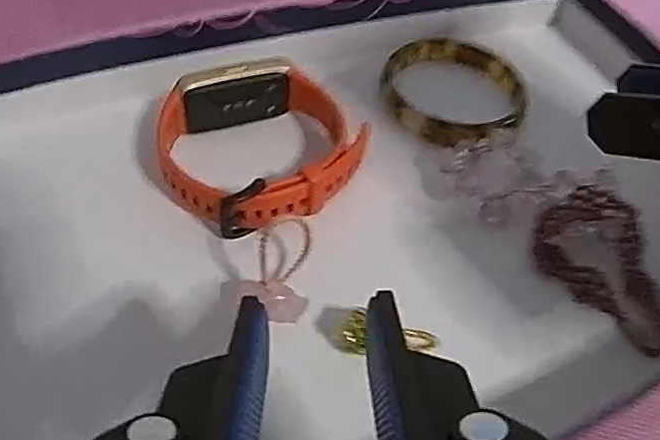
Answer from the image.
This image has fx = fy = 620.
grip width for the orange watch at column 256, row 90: 0.067 m
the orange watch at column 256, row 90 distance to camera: 0.224 m
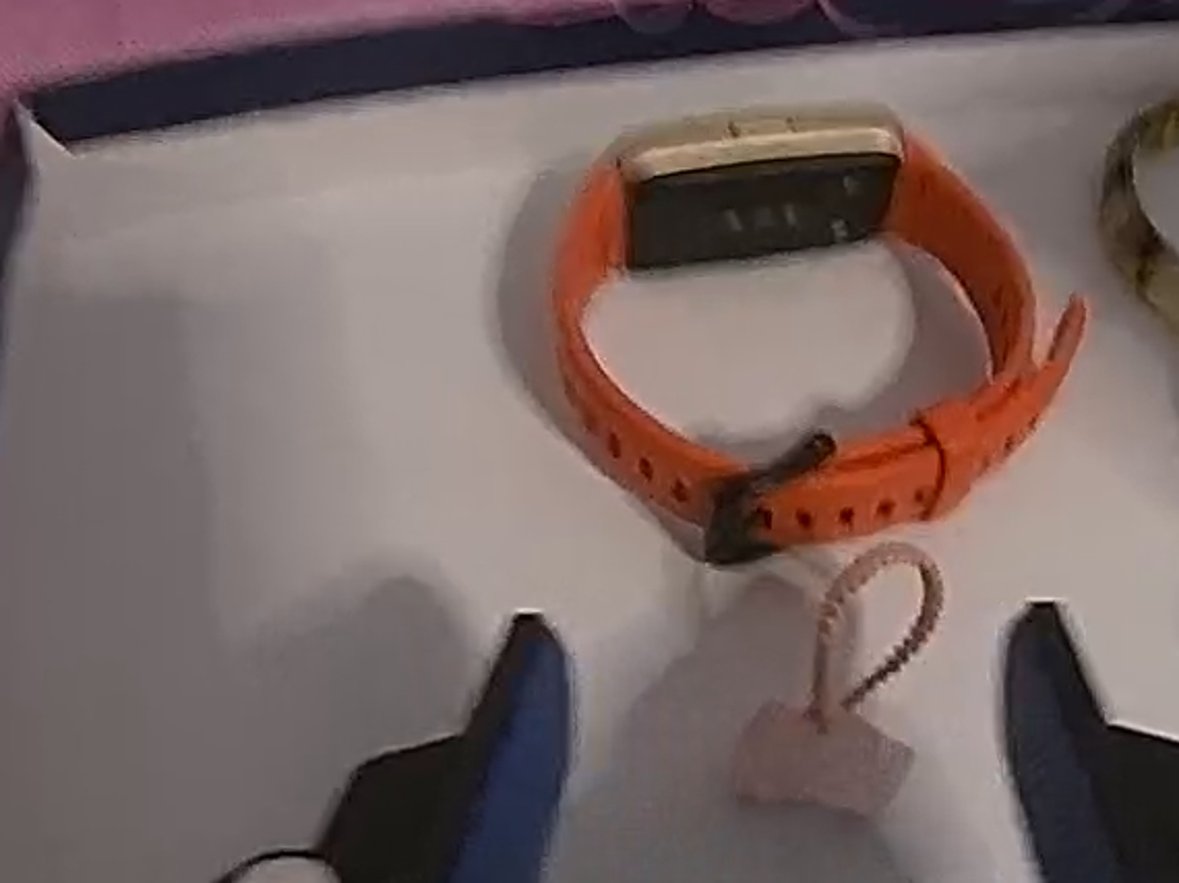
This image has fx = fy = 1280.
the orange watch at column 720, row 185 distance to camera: 0.180 m
